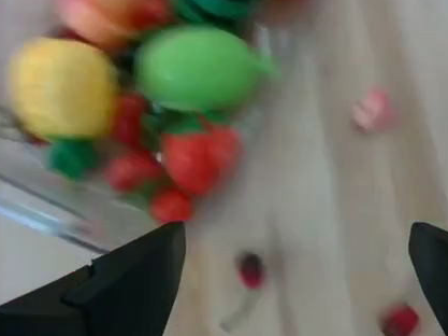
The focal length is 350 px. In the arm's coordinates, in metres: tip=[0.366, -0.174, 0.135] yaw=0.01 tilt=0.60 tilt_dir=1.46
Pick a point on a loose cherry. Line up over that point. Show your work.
Loose cherry: pixel (251, 268)
Spot straight below the gripper: (267, 250)
Offset right in the picture ≈ -0.011 m
Offset up in the picture ≈ -0.012 m
Picture right, in the arm's axes = (cos(yaw), sin(yaw)) = (cos(0.01), sin(0.01)) = (1.000, 0.010)
Picture up, in the arm's axes = (-sin(yaw), cos(yaw)) = (-0.010, 1.000)
Move = offset right × picture right + offset up × picture up = -0.011 × (1.000, 0.010) + (-0.012) × (-0.010, 1.000) = (-0.011, -0.012) m
Goal = tip + move = (0.366, -0.174) + (-0.011, -0.012) = (0.355, -0.186) m
Length of the move = √((-0.011)² + (-0.012)²) = 0.016 m
Lined up to begin with (within 0.02 m)? 0.016 < 0.02, so yes
